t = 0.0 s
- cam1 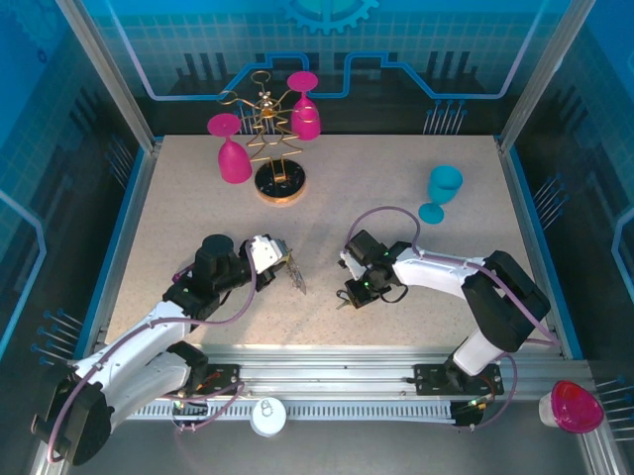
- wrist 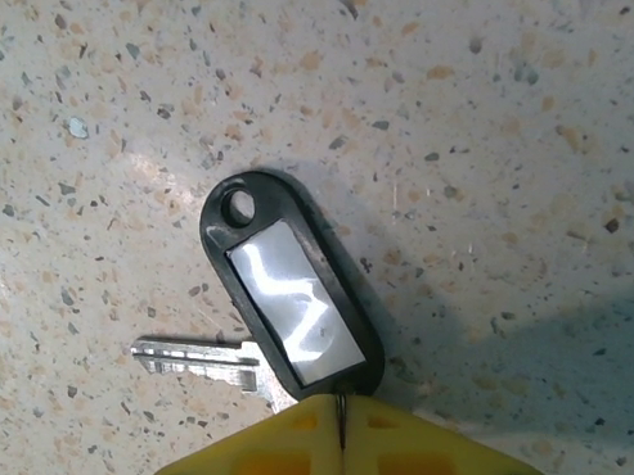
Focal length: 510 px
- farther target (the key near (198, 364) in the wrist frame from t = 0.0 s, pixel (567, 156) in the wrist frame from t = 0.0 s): the key near (198, 364) in the wrist frame from t = 0.0 s
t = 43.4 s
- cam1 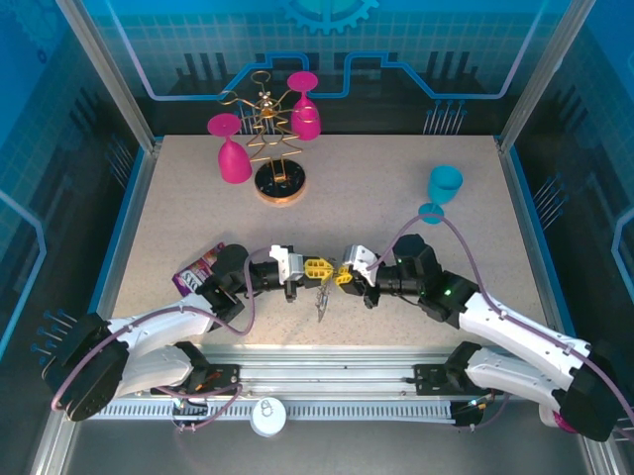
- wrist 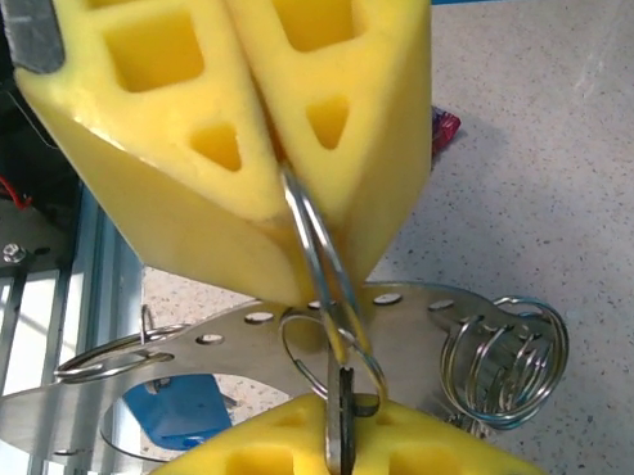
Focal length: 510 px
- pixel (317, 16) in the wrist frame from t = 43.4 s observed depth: 6.3 centimeters
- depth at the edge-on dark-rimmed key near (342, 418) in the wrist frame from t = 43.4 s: 7.7 centimeters
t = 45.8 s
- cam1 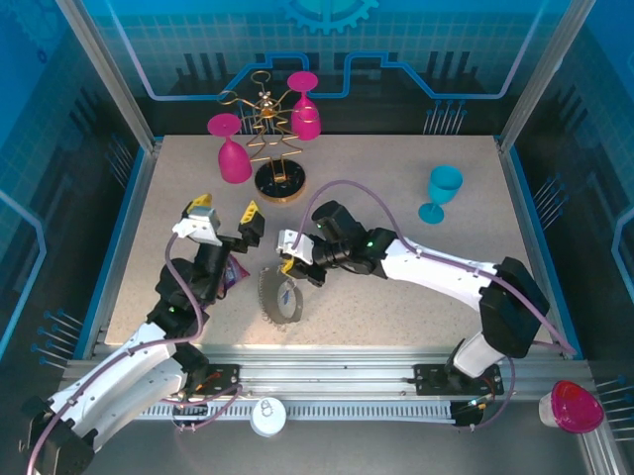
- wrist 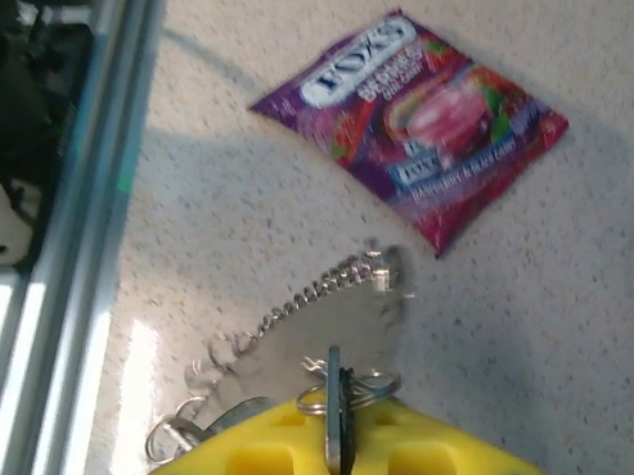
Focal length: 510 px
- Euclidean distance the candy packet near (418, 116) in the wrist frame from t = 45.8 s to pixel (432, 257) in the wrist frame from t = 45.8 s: 8.6 centimeters
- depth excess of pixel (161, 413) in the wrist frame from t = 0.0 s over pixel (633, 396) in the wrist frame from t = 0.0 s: 3.3 centimeters
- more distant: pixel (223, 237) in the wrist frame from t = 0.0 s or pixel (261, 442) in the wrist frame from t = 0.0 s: pixel (223, 237) in the wrist frame from t = 0.0 s
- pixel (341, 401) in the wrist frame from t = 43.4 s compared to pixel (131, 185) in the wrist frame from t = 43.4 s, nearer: pixel (131, 185) in the wrist frame from t = 43.4 s
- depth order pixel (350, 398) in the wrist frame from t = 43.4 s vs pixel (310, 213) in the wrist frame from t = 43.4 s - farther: pixel (350, 398) in the wrist frame from t = 43.4 s
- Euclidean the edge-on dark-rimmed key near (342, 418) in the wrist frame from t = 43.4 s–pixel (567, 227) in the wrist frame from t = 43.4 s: 36.2 centimeters
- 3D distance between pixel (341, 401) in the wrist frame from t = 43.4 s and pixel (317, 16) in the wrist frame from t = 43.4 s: 5.6 centimeters
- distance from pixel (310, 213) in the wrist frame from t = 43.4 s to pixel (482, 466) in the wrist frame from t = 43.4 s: 4.1 centimeters
